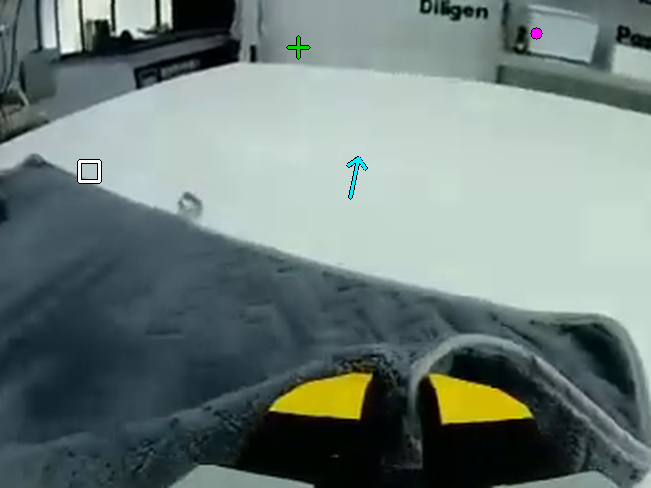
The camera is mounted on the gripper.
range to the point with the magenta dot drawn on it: 169.5 centimetres
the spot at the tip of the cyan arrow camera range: 46.5 centimetres
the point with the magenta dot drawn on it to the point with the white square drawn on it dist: 211.2 centimetres
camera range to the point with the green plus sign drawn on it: 265.0 centimetres
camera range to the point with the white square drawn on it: 46.4 centimetres
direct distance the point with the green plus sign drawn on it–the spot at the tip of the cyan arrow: 254.8 centimetres
